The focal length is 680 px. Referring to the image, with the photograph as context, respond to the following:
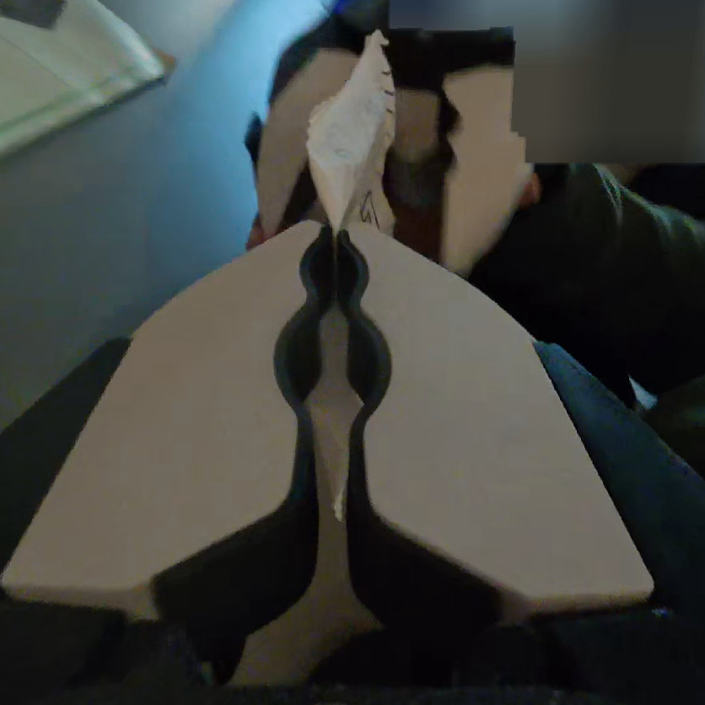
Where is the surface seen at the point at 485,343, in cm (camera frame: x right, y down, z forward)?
(1.9, -0.2, 9.6)

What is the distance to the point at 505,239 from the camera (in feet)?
1.19

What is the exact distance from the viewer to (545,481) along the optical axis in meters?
0.08

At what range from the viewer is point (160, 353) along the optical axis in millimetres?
92

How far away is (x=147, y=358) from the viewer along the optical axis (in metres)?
0.09

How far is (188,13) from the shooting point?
0.45 meters

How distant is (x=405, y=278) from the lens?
0.11 meters

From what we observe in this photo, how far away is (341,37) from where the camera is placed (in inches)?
9.57

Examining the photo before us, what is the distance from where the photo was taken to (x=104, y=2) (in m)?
0.39

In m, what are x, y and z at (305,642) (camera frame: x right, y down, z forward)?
(-0.014, 0.084, 0.213)

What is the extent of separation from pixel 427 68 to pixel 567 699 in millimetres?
228

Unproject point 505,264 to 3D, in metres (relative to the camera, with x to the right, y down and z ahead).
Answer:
(0.087, -0.053, 0.380)

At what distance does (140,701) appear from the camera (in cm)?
5.5
